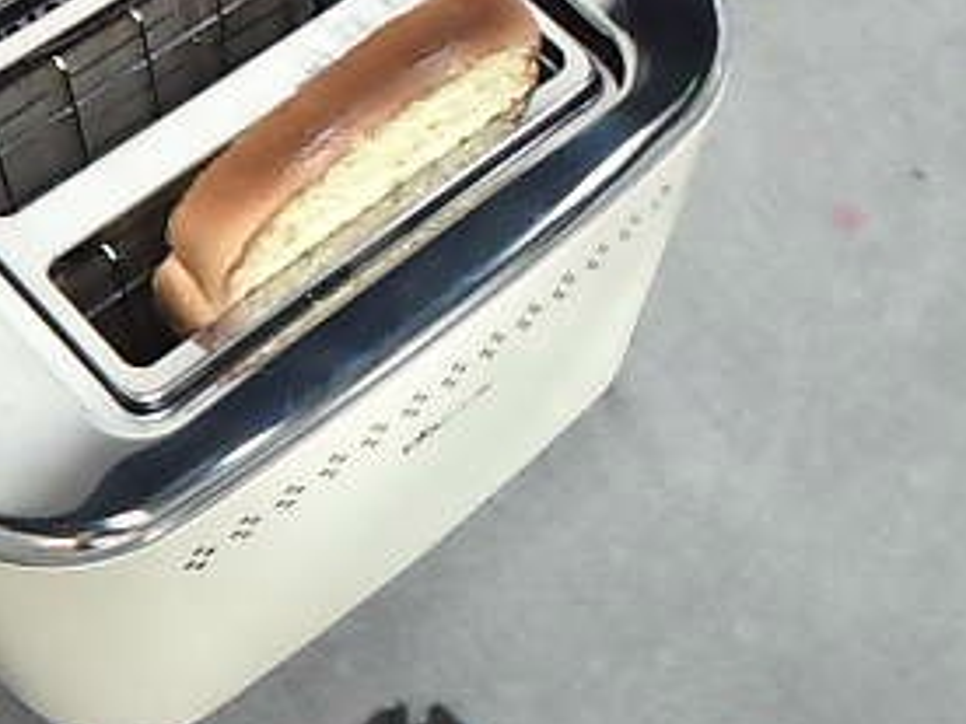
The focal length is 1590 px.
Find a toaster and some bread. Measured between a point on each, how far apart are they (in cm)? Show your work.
Toaster: pixel (141, 508), depth ≈ 34.6 cm
Bread: pixel (449, 68), depth ≈ 36.2 cm
Offset in the image plane ≈ 12.1 cm
Depth offset = 36.2 − 34.6 = 1.6 cm
Total distance = √(offset in the image plane² + depth offset²) = √(12.1² + 1.6²) = 12.2 cm
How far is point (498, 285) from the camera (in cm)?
38.1
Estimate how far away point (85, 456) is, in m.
0.349
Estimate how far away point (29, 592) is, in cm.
36.7
